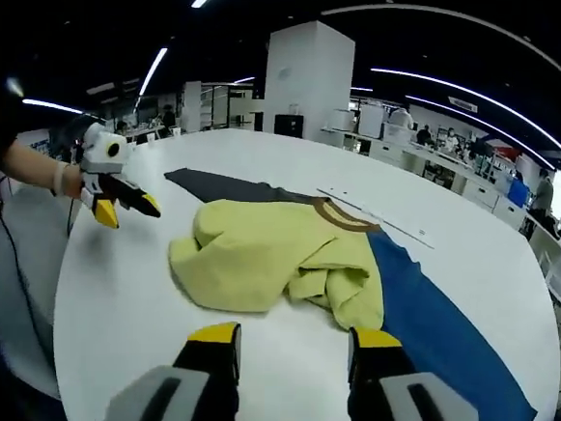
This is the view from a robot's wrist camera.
Range to point (143, 139)?
Answer:
375.5 cm
I'd like to know which is nearer the camera: point (154, 253) or point (339, 143).
Answer:
Point (154, 253)
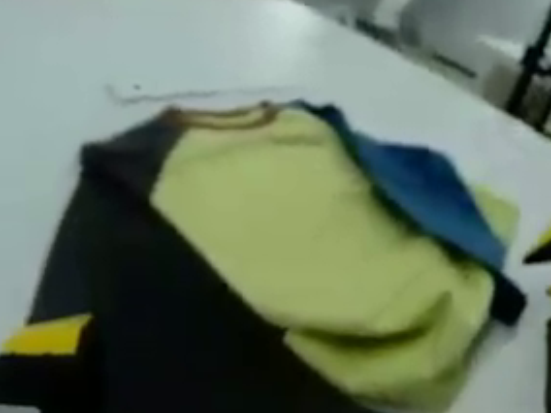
Range to point (245, 123)?
Answer:
42.9 cm
I'd like to know which is nearer the camera: point (152, 400) or point (429, 183).
Answer:
Point (152, 400)
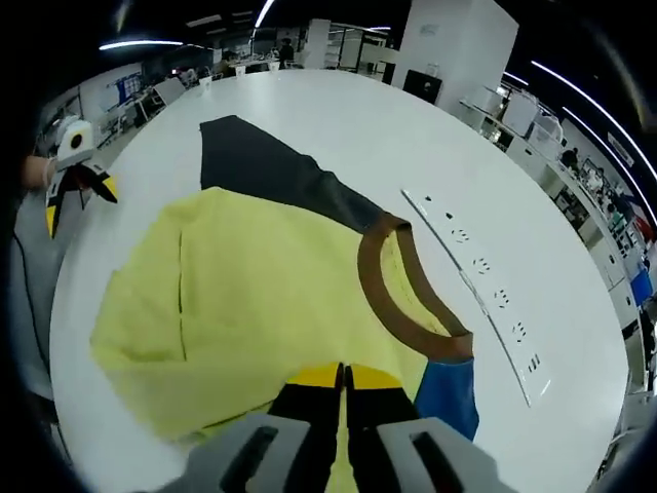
Range to point (408, 226)?
Answer:
21.1 cm
I'd like to know which is nearer the camera: point (505, 164) or point (353, 293).
Answer:
Point (353, 293)
